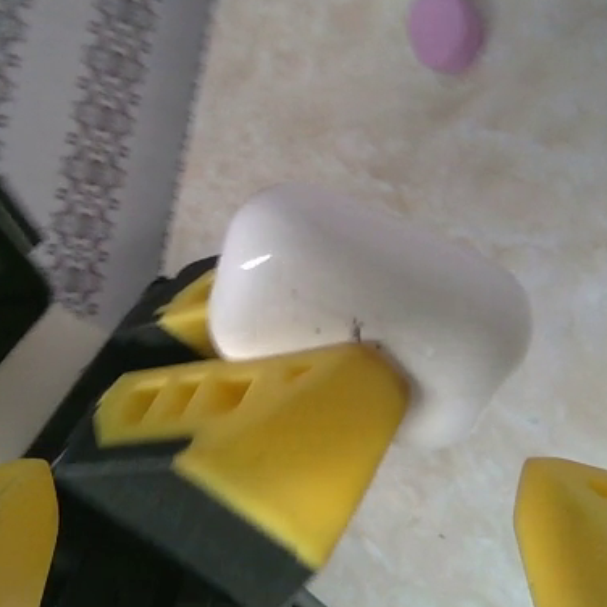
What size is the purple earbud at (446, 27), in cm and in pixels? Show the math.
True size ≈ 4.5 cm
Endpoints: (418, 57), (471, 3)
Size in the image = sqrt((471 - 418)^2 + (57 - 3)^2) = 76 px
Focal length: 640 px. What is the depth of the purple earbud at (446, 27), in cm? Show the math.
Depth = focal length * true size / size in the image = 640 * 4.5 / 76 = 37.9 cm
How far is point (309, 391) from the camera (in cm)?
11.0
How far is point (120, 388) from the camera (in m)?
0.142
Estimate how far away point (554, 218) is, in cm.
35.4
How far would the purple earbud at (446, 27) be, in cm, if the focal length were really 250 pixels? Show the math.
Depth = focal length * true size / size in the image = 250 * 4.5 / 76 = 14.8 cm
